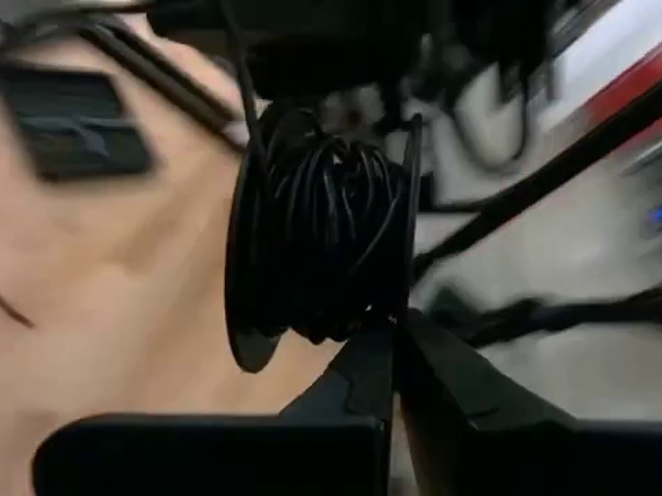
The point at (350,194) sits 11 cm from the camera.
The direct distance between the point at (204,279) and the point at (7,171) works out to 26 cm.
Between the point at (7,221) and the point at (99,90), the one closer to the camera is the point at (7,221).
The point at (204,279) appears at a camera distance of 63 cm.
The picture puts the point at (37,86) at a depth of 61 cm.
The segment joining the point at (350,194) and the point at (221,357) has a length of 52 cm.
